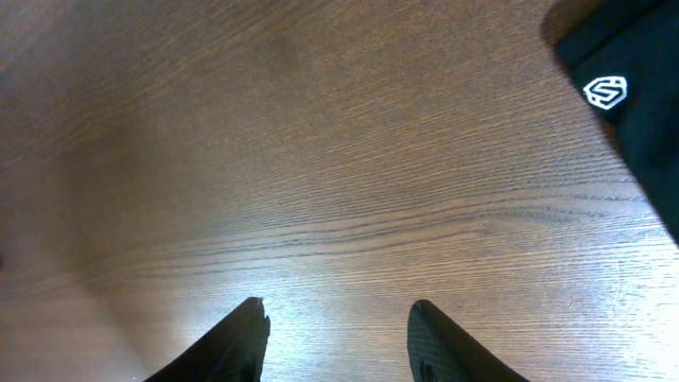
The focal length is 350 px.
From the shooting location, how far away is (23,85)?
0.37m

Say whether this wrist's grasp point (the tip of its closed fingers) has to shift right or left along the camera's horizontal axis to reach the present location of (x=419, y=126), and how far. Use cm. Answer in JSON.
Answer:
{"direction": "right", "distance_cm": 5.3}

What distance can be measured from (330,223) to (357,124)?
80mm

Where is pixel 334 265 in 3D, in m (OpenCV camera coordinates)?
(-0.001, 0.062, 0.281)

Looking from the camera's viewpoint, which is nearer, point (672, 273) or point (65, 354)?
point (672, 273)

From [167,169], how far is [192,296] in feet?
0.46

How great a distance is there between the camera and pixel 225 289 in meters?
0.34

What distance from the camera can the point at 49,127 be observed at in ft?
1.23

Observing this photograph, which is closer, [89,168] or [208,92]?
[208,92]

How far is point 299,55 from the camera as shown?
23.6cm

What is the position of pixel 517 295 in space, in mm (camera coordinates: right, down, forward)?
(121, 71, 229)

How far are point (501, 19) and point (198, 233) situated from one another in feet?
0.98

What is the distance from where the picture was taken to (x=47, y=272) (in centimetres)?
48.4

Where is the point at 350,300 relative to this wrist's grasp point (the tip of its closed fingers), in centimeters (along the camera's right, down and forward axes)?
(1.2, 5.7, 19.1)

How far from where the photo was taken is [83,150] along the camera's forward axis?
0.36 metres

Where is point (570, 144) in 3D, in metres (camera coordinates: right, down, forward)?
(0.131, -0.025, 0.191)

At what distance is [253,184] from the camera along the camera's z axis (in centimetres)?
28.8

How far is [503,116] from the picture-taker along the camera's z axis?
0.654 feet

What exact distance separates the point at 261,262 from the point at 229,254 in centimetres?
3.6

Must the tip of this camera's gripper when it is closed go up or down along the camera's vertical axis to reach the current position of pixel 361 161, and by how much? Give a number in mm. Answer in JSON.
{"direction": "up", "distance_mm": 55}

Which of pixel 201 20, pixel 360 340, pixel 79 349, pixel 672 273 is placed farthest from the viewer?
pixel 79 349

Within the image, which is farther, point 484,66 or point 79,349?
point 79,349

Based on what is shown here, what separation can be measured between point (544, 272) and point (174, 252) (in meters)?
0.33

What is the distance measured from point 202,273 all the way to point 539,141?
12.46 inches

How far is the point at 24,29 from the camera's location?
0.34 metres

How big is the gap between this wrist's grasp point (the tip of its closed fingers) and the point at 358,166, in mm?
160

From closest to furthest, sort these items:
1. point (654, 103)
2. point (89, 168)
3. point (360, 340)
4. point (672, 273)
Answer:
1. point (654, 103)
2. point (672, 273)
3. point (360, 340)
4. point (89, 168)
